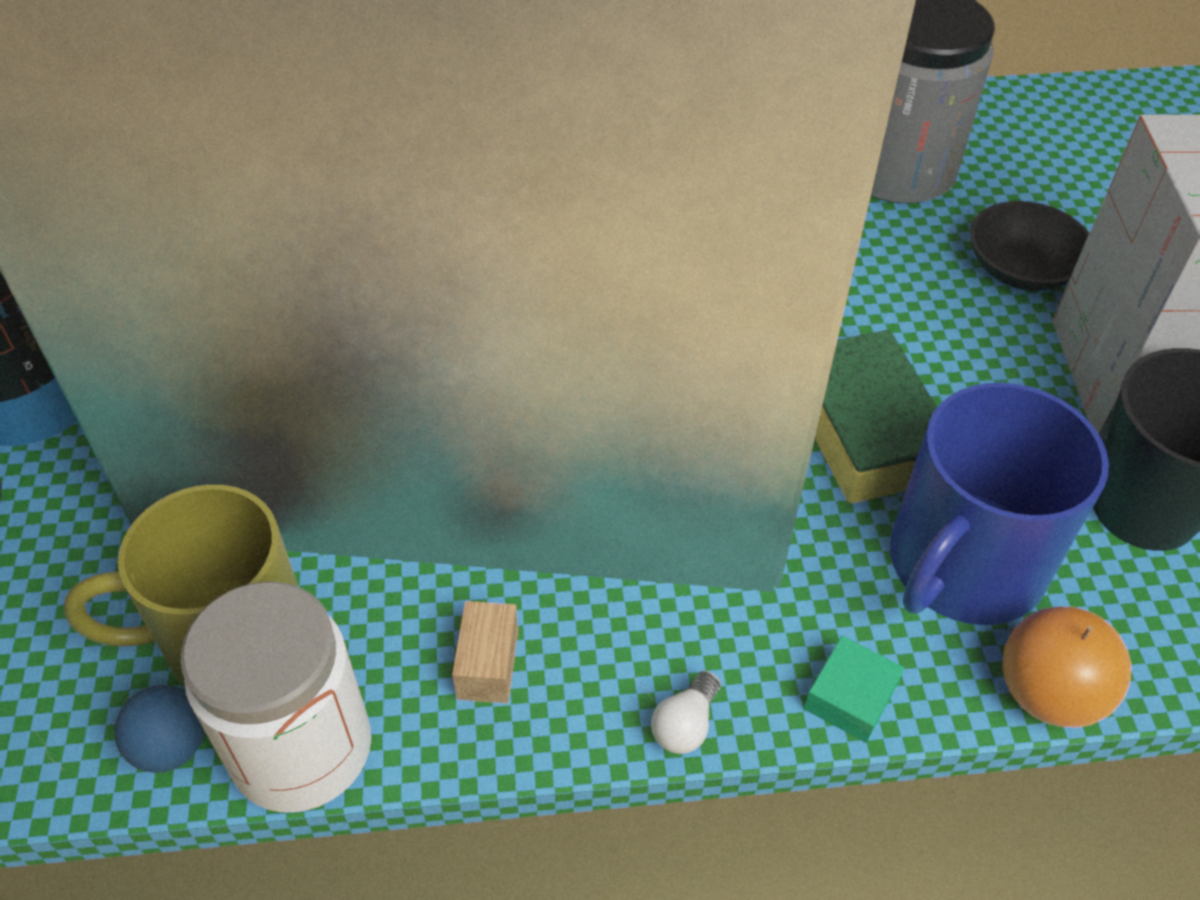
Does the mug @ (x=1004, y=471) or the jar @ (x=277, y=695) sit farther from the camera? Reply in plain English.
Looks like the mug.
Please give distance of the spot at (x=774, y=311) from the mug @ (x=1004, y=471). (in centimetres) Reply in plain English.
Somewhere around 25.4 cm.
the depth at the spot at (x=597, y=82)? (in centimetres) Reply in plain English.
The depth is 43.2 cm.
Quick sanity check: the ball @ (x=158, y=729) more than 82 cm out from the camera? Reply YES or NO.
NO
